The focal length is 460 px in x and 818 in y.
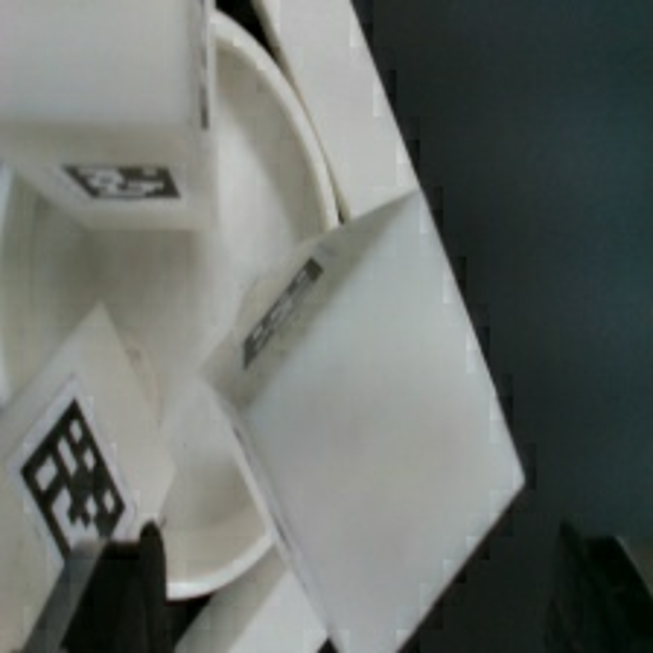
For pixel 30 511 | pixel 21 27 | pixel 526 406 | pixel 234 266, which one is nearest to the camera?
pixel 21 27

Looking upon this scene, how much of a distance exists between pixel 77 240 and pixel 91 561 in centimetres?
9.5

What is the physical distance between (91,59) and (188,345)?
0.315 feet

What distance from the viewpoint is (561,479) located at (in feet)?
0.659

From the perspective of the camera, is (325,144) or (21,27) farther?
(325,144)

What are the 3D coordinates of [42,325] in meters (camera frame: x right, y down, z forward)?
(-0.089, 0.001, 0.143)

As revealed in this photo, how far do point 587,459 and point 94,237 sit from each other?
0.662 feet

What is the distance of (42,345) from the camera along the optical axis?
0.468 ft

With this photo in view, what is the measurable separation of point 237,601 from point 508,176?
13.4 centimetres

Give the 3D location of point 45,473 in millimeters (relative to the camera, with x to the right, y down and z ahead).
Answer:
(-64, 19, 104)

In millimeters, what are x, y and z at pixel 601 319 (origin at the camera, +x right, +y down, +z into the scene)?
(114, 0, 194)

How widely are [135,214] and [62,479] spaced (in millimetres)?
43

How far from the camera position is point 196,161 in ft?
0.294

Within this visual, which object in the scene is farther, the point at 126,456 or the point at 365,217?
the point at 126,456

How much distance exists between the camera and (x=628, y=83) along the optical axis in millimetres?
182

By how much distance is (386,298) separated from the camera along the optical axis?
2.90 inches

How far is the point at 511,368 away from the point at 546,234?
3.3 cm

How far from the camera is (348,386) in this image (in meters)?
0.074

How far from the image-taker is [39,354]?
142 millimetres

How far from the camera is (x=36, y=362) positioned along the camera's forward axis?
0.462 feet

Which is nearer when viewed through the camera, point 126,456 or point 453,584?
point 126,456

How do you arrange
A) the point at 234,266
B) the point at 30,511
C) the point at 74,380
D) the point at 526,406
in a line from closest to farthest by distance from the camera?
1. the point at 30,511
2. the point at 74,380
3. the point at 234,266
4. the point at 526,406

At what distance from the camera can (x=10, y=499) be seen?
0.096m
